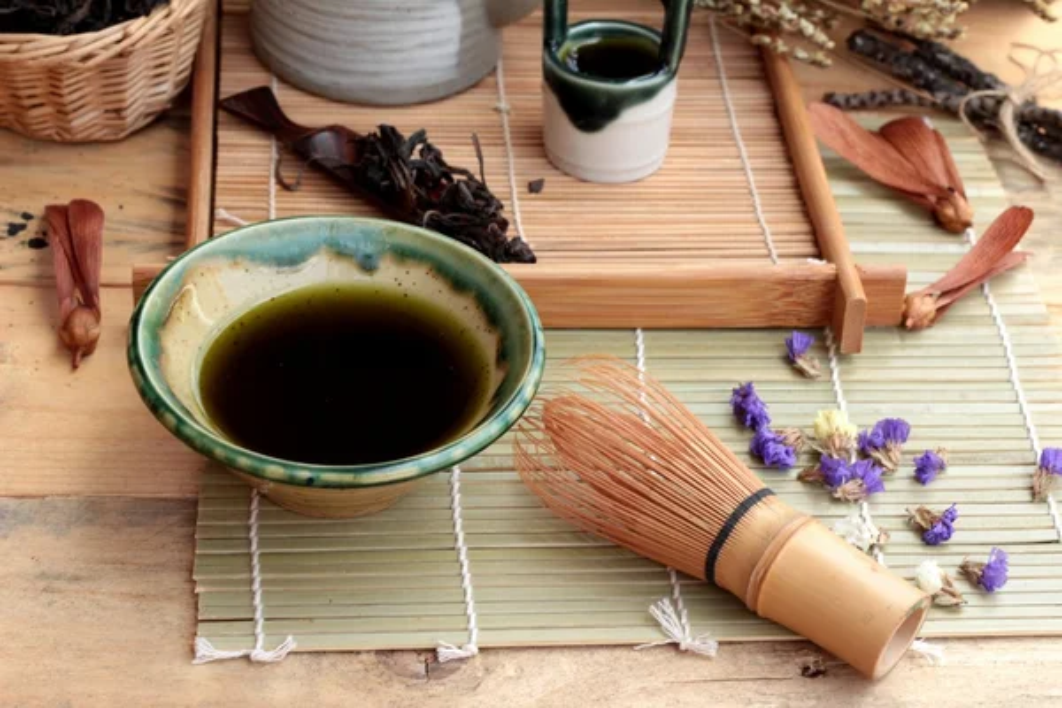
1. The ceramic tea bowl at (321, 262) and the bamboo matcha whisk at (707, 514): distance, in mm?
117 mm.
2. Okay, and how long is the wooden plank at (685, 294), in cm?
20.7 cm.
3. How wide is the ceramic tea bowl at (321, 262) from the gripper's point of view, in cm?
10.0 cm.
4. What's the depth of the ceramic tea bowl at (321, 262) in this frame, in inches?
22.3 in.
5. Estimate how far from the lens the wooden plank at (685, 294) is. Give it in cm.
60.9 cm.
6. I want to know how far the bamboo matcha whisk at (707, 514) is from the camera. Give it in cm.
53.3 cm.
